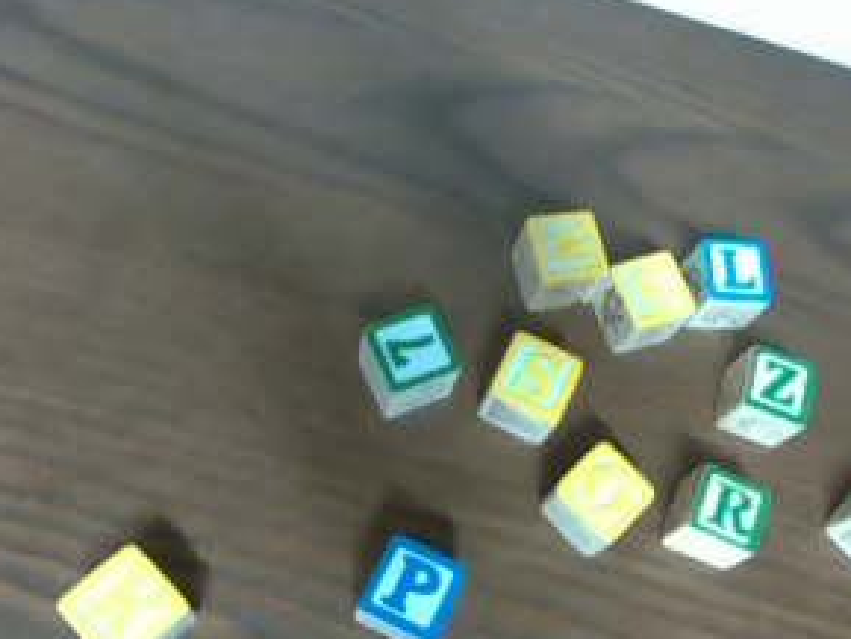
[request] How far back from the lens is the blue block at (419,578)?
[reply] 34.0 cm.
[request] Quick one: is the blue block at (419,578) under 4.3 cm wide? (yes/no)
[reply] Yes.
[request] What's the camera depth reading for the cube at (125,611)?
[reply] 31.3 cm.
